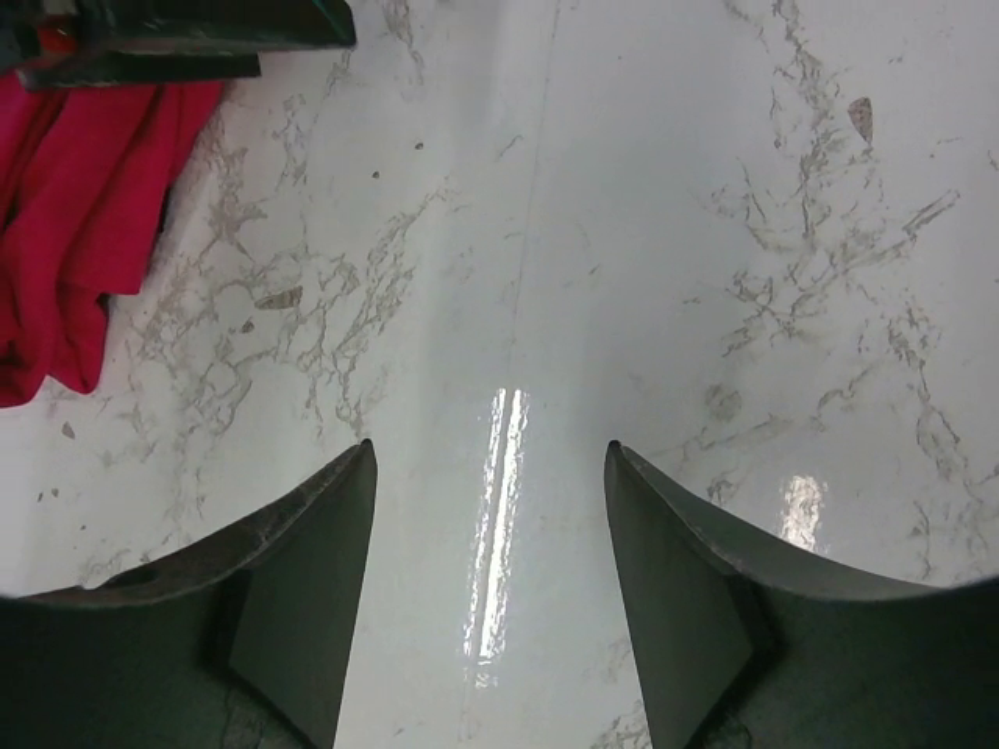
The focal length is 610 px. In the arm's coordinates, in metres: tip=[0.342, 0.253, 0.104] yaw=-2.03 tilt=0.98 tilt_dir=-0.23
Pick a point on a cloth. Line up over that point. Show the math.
Cloth: at (91, 156)
Spot straight below the gripper: (568, 447)
Error right in the image ≈ -0.190 m
Error up in the image ≈ 0.123 m
Image right, in the arm's axes = (cos(yaw), sin(yaw)) = (cos(-2.03), sin(-2.03)) = (-0.443, -0.896)
Image up, in the arm's axes = (-sin(yaw), cos(yaw)) = (0.896, -0.443)
Move = error right × image right + error up × image up = -0.190 × (-0.443, -0.896) + 0.123 × (0.896, -0.443) = (0.194, 0.116) m
Goal = tip + move = (0.342, 0.253) + (0.194, 0.116) = (0.536, 0.369) m
Distance to move = √(0.194² + 0.116²) = 0.226 m
Lined up to begin with (within 0.02 m)? 0.226 ≥ 0.02, so no
